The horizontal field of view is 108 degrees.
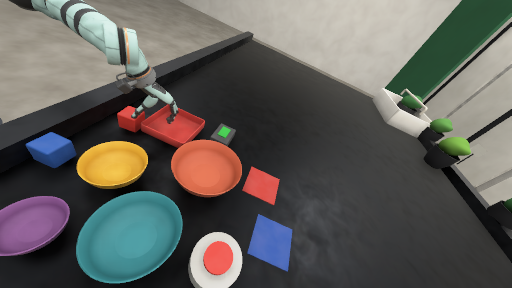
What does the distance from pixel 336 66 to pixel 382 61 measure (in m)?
1.079

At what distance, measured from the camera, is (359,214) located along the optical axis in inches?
24.61

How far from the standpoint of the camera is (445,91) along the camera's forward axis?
11.082ft

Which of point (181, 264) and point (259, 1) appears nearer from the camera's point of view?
point (181, 264)

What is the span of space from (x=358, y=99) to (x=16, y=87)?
2.707 m

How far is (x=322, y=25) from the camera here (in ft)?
15.137

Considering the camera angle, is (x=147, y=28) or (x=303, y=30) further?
(x=303, y=30)

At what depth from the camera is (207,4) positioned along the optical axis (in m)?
4.981

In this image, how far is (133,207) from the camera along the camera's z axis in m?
0.384

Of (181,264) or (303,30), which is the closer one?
(181,264)

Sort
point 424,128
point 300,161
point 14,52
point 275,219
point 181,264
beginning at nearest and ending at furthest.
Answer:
1. point 181,264
2. point 275,219
3. point 300,161
4. point 424,128
5. point 14,52

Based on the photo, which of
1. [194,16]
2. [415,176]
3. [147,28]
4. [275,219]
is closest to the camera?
[275,219]

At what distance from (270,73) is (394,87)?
7.384ft

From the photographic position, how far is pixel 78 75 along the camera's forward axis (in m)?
1.734

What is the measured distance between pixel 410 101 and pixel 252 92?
1387 mm

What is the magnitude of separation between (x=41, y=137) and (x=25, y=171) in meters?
0.073

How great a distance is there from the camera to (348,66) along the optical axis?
16.357ft

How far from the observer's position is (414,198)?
0.812 m

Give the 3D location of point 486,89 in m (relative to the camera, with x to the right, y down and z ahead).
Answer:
(3.385, -0.800, 2.732)

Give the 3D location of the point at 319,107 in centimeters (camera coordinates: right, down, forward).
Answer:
(39.8, -22.9, 116.6)

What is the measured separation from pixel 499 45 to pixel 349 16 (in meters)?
2.632

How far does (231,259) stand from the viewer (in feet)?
1.168

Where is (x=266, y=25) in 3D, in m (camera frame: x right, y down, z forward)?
(0.277, -3.131, 4.917)
